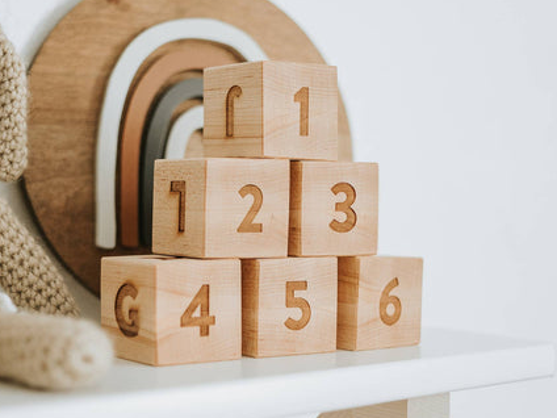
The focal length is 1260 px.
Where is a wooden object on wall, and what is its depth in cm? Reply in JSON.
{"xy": [88, 76], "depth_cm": 60.7}
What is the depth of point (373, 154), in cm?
76.1
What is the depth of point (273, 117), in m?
0.528
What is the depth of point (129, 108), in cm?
61.3
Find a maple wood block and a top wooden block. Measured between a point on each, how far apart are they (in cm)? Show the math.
Maple wood block: pixel (172, 309), depth ≈ 50.1 cm
Top wooden block: pixel (271, 111), depth ≈ 52.7 cm
Difference in the image plane ≈ 9.0 cm
Depth difference = 52.7 − 50.1 = 2.6 cm
Total distance = √(difference in the image plane² + depth difference²) = √(9.0² + 2.6²) = 9.4 cm
